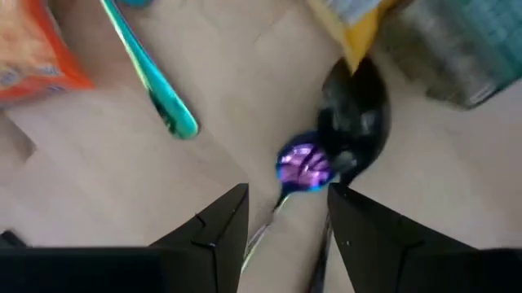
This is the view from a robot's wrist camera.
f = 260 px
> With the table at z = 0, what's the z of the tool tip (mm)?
about 37 millimetres
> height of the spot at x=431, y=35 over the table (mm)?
about 42 millimetres
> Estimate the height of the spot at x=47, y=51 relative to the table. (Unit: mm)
about 26 millimetres
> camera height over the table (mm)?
about 136 millimetres
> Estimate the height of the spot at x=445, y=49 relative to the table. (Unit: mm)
about 43 millimetres
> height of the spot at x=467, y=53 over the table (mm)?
about 43 millimetres
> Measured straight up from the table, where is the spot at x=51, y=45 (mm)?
about 24 millimetres
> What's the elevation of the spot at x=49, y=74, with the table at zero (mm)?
about 22 millimetres
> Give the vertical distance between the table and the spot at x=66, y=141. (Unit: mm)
about 0 millimetres
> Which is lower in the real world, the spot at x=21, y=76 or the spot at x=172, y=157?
the spot at x=172, y=157
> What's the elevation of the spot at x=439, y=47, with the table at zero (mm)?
about 42 millimetres
